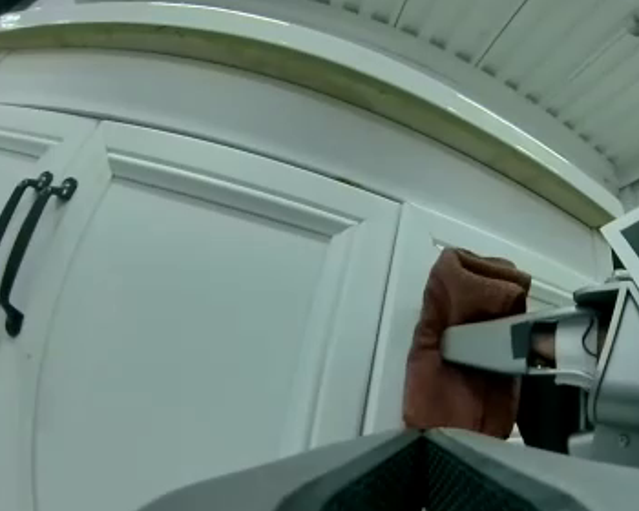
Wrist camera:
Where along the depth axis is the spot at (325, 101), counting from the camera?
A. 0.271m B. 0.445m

A.

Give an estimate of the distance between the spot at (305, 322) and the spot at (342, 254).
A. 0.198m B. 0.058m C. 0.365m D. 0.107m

B.

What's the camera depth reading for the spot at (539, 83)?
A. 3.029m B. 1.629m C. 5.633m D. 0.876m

B.

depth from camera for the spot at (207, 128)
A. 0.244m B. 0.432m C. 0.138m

A.

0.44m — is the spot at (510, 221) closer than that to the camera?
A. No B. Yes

B.

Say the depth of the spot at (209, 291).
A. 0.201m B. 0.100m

A.

